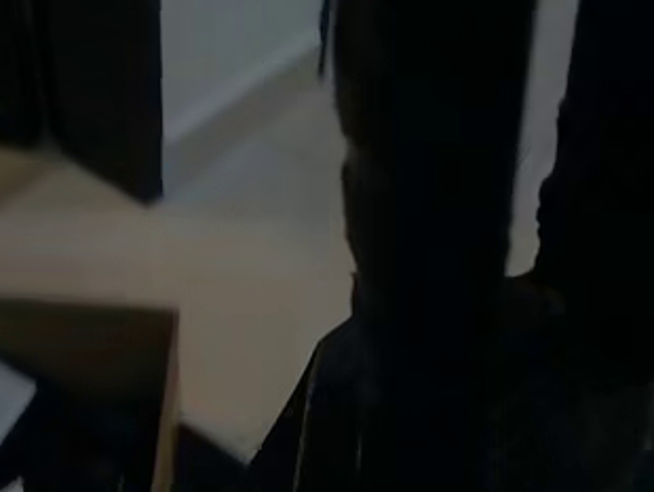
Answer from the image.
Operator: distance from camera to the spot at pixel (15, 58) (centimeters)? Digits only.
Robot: 92
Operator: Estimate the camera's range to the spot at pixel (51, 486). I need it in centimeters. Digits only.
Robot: 68
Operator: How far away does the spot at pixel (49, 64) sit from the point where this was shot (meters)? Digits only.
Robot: 0.91
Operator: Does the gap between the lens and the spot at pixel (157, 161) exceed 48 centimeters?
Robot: Yes.
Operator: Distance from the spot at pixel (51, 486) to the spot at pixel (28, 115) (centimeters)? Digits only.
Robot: 46
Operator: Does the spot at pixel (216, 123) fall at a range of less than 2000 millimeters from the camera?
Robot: Yes.
